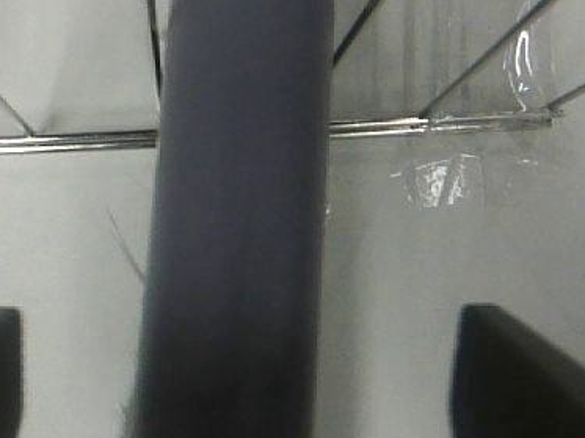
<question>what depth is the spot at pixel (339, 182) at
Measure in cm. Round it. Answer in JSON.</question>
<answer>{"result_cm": 23}</answer>
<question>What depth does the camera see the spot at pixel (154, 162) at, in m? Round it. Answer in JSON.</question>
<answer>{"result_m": 0.22}</answer>
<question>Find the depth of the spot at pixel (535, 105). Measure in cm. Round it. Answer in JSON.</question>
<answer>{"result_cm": 24}</answer>
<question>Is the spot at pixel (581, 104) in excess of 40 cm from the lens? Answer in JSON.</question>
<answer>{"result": false}</answer>
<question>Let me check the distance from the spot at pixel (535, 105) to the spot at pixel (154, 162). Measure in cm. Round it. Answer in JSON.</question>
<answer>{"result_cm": 11}</answer>
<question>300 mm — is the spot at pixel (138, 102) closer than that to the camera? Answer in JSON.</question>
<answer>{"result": true}</answer>
